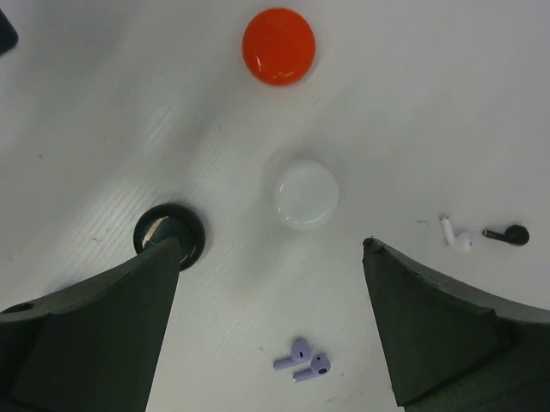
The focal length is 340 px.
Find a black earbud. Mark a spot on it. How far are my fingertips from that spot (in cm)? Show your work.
Where the fingertips would meet: pixel (270, 245), depth ≈ 14.9 cm
Black earbud: pixel (516, 235), depth ≈ 25.4 cm
Forward = object depth - fingertip depth = 25.4 - 14.9 = 10.5 cm
Right of the fingertips ≈ 18.7 cm
Down from the fingertips ≈ 0.5 cm
Straight-line distance = sqrt(forward^2 + right^2 + down^2) = sqrt(10.5^2 + 18.7^2 + 0.5^2) = 21.5 cm
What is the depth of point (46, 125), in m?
0.230
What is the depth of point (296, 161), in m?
0.235
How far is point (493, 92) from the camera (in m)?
0.248
